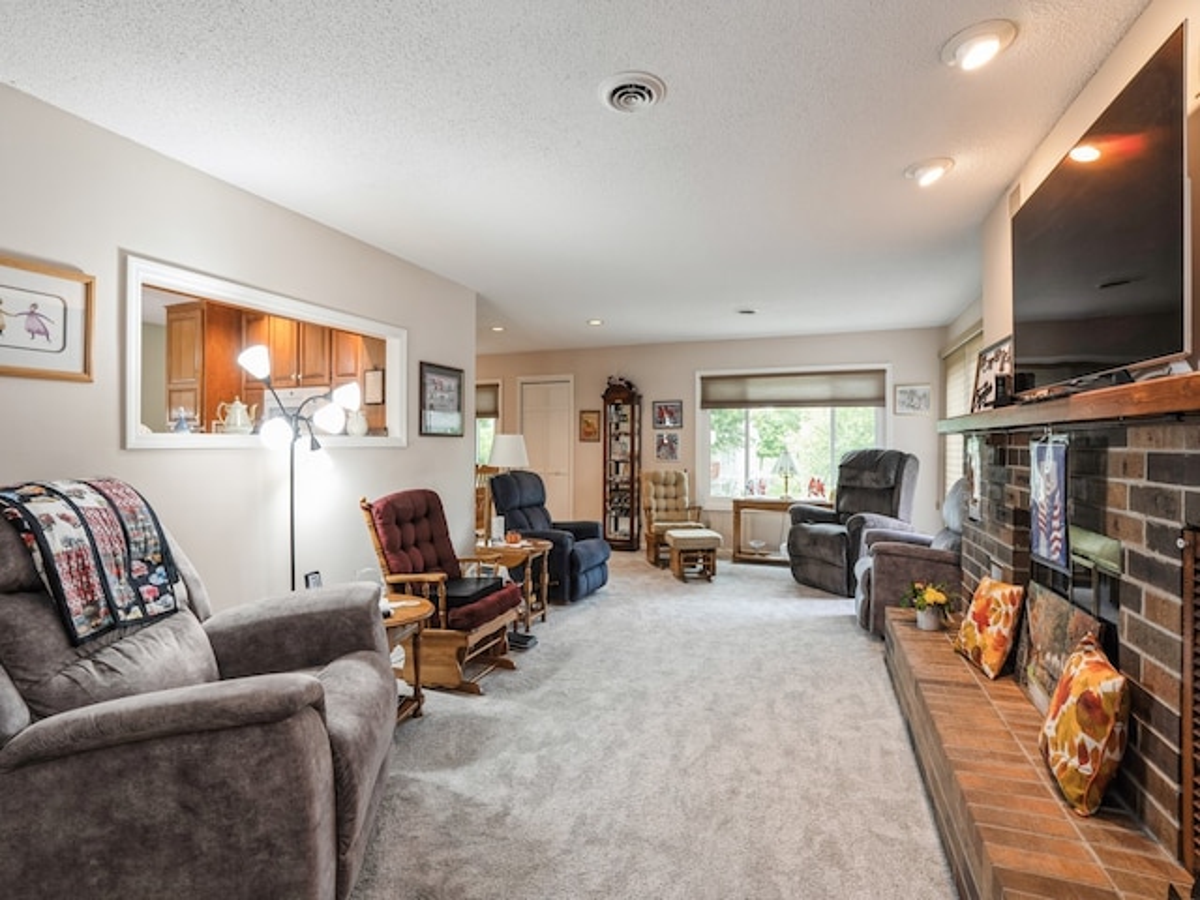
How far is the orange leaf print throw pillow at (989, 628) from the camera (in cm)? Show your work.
Opposite edges: (1019, 584), (987, 677)
Actual size ~ 37.7 cm
Size in pixels = sqrt((1019 - 987)**2 + (677 - 584)**2) = 98 px
Focal length ~ 600 px
Depth = focal length * actual size / size in pixels = 600 * 37.7 / 98 = 230.8 cm
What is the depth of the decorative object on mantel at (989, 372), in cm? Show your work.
Opposite edges: (1010, 335), (972, 412)
Actual size ~ 42.4 cm
Size in pixels = sqrt((1010 - 972)**2 + (412 - 335)**2) = 86 px
Depth = focal length * actual size / size in pixels = 600 * 42.4 / 86 = 295.8 cm
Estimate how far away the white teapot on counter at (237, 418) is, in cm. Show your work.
Opposite edges: (213, 422), (256, 422)
Actual size ~ 21.9 cm
Size in pixels = 256 - 213 = 43 px
Depth = focal length * actual size / size in pixels = 600 * 21.9 / 43 = 305.6 cm
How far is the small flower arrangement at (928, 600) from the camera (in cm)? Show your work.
Opposite edges: (908, 594), (950, 602)
Actual size ~ 20.3 cm
Size in pixels = sqrt((950 - 908)**2 + (602 - 594)**2) = 43 px
Depth = focal length * actual size / size in pixels = 600 * 20.3 / 43 = 283.3 cm
